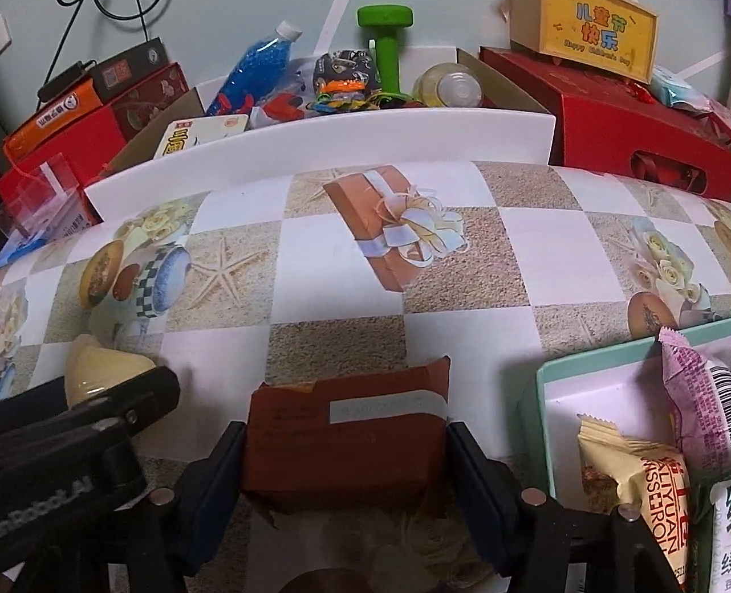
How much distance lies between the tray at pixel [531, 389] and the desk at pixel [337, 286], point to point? 9.7 cm.
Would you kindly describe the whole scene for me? A black gripper is holding a reddish-brown package over a table with a checked cloth printed with starfish, flowers and a gift box. A green-rimmed container with wrapped snacks sits on the right. Along the back are red boxes, a yellow box and a white-fronted box full of assorted items, including a blue bottle and a green dumbbell-shaped object.
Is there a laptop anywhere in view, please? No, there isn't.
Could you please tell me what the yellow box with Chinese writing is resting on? A red box
